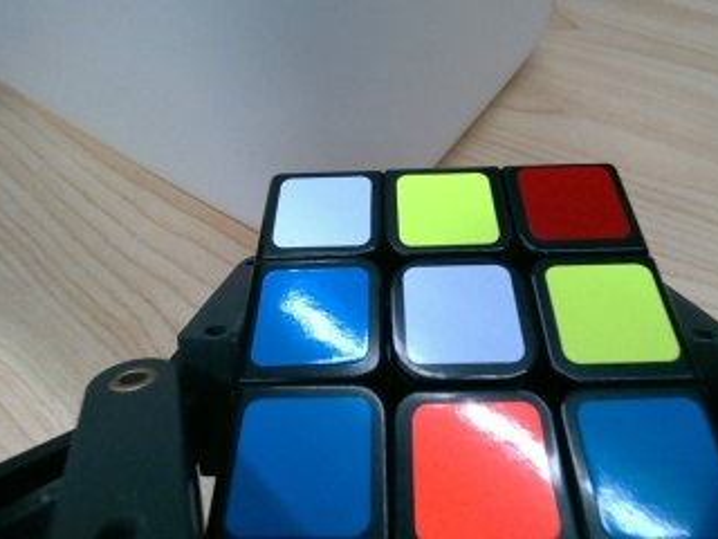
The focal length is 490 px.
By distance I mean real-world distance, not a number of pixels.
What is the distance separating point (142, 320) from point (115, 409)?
119 mm

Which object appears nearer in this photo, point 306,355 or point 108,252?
point 306,355

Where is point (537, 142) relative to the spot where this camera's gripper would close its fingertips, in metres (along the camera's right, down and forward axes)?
(0.055, -0.058, 0.082)

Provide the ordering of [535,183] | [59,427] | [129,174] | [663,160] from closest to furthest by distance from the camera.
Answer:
[535,183] → [59,427] → [663,160] → [129,174]

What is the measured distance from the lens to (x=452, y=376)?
65 mm

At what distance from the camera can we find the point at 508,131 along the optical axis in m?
0.199

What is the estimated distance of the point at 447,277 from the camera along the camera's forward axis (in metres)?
0.075

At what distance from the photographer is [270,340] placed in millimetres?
70

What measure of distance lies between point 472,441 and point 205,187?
5.34 inches

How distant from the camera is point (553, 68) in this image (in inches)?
8.53

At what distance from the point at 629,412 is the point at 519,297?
21 mm

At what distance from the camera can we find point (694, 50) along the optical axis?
212 mm

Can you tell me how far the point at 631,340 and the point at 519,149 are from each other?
5.63 inches

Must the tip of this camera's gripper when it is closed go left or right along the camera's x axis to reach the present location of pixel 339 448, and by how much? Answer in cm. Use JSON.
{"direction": "left", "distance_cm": 2.0}

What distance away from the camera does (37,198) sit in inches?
8.50

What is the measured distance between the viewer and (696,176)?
0.568 feet

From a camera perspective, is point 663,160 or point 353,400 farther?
point 663,160

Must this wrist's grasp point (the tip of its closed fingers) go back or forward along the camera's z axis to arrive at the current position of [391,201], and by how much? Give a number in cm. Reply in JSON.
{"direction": "back", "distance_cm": 2.6}

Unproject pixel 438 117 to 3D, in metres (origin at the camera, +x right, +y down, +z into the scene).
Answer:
(0.027, -0.051, 0.162)

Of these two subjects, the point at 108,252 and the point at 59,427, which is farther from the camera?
the point at 108,252

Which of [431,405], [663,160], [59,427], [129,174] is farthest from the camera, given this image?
[129,174]

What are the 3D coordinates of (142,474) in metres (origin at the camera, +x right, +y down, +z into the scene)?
(-0.023, 0.022, 0.053)

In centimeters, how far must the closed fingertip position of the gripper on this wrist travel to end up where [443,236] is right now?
3.4

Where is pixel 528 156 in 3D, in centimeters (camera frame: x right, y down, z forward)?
(6.8, -4.5, 19.0)

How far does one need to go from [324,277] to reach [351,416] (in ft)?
0.077

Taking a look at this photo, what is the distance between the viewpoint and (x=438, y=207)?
8.4 centimetres

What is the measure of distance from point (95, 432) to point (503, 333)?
5.4 cm
